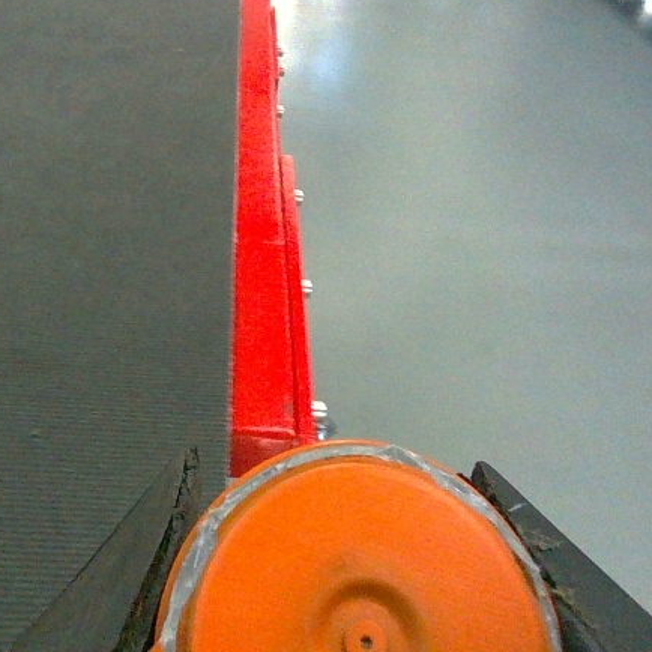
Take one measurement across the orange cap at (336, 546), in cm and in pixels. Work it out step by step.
Actual size ≈ 4.0 cm
Edges: (184, 546), (526, 546)
Apparent size = 526 - 184 = 342 px
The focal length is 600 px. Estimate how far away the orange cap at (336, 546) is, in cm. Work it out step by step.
Distance = focal length × actual size / apparent size = 600 × 4.0 / 342 = 7.0 cm
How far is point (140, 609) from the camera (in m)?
0.06
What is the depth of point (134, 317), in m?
0.31
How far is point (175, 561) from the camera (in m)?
0.07
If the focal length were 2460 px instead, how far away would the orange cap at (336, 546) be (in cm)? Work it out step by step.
Distance = focal length × actual size / apparent size = 2460 × 4.0 / 342 = 28.8 cm
